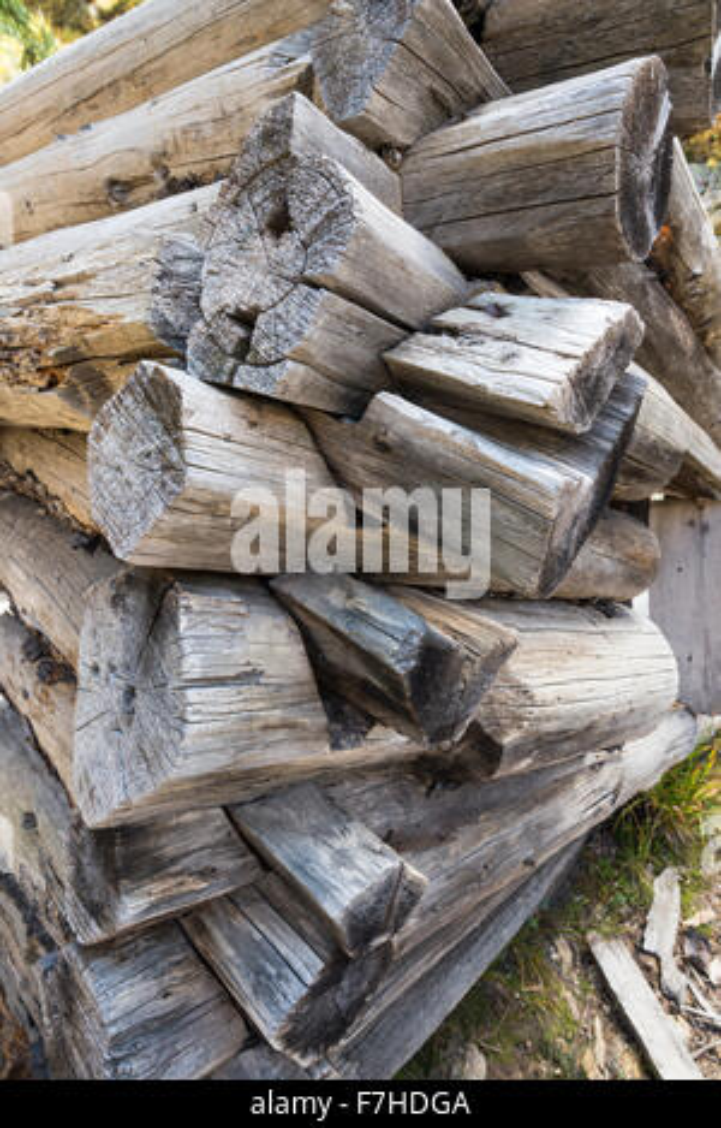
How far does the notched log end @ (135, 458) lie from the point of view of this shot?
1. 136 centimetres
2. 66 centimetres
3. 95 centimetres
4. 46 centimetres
3
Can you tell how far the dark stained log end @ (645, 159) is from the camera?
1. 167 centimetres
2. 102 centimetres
2
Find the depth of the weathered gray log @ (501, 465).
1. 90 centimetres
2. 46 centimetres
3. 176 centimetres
1
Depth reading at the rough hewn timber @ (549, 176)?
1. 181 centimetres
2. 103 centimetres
2
